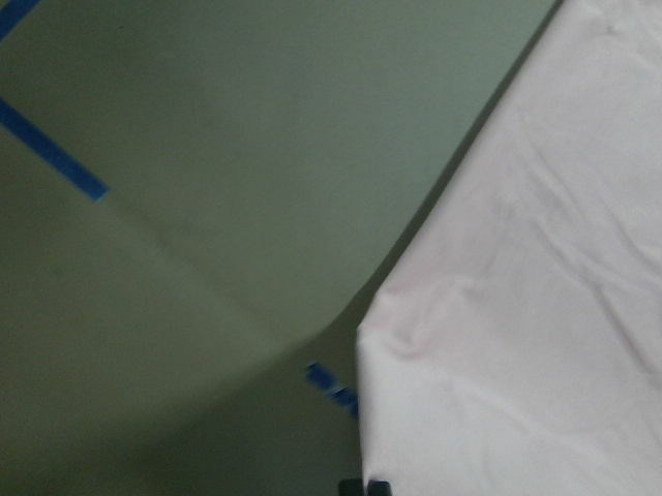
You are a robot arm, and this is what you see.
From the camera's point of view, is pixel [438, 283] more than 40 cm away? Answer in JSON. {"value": false}
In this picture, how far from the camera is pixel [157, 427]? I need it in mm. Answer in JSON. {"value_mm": 258}
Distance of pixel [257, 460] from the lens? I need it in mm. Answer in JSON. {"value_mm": 268}
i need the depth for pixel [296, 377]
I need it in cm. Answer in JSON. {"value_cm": 26.9}
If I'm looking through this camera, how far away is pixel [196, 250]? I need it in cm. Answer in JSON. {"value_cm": 25.8}
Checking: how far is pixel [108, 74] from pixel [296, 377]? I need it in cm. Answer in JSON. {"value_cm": 18.9}
